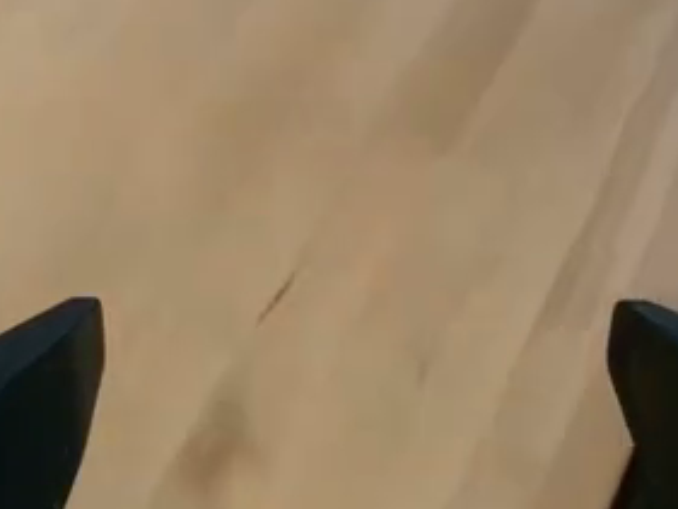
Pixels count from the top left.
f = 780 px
pixel (667, 78) behind pixel (655, 425) (depth):
17 in
depth to pixel (553, 341):
18 in
pixel (401, 418) / pixel (601, 396) distance:
5 in
depth reading for pixel (505, 382):
18 in
pixel (401, 418) observed depth:
17 in
